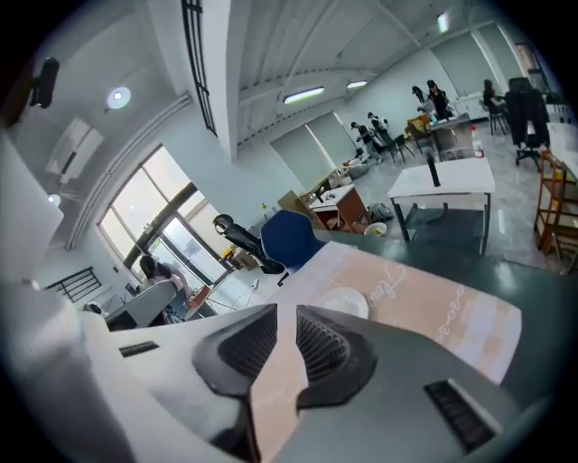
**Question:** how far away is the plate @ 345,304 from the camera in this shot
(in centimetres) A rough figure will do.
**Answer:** 31cm

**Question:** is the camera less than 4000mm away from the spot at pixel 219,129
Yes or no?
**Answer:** Yes

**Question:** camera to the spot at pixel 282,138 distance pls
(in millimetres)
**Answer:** 3579mm

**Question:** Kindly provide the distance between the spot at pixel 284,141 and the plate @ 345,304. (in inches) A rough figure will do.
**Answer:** 175in

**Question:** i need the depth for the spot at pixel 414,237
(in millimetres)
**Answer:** 1015mm

